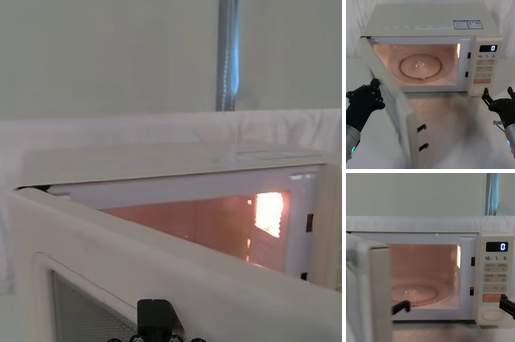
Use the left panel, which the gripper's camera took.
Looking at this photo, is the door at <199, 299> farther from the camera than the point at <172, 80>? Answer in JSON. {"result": false}
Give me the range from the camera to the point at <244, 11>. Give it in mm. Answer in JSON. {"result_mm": 984}
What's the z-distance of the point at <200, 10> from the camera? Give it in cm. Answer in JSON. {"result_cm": 94.5}
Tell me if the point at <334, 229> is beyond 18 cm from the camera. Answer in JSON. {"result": true}
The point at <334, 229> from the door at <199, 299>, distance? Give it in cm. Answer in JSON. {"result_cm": 31.8}
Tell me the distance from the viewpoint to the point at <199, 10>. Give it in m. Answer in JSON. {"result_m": 0.944}
